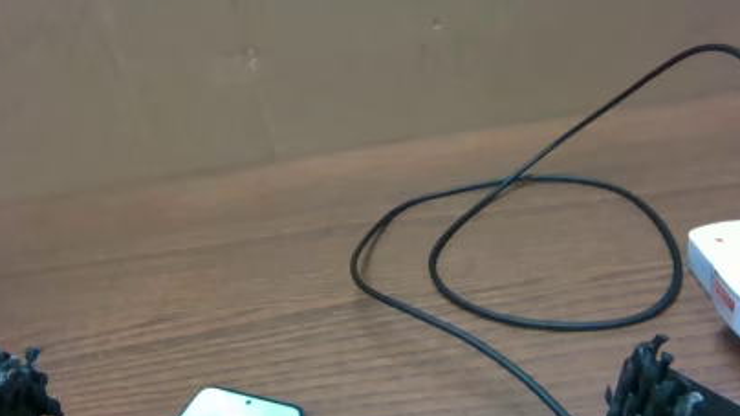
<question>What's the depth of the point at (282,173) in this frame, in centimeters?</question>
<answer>Somewhere near 63.0 centimeters.</answer>
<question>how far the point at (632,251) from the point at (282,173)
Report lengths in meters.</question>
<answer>My estimate is 0.353 meters.</answer>
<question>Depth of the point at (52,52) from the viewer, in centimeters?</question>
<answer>It's about 61.0 centimeters away.</answer>
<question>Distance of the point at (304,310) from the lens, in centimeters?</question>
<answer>42.2 centimeters.</answer>
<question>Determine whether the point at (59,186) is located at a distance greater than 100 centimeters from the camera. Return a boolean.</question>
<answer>false</answer>
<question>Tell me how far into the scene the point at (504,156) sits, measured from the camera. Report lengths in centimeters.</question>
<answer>About 56.5 centimeters from the camera.</answer>
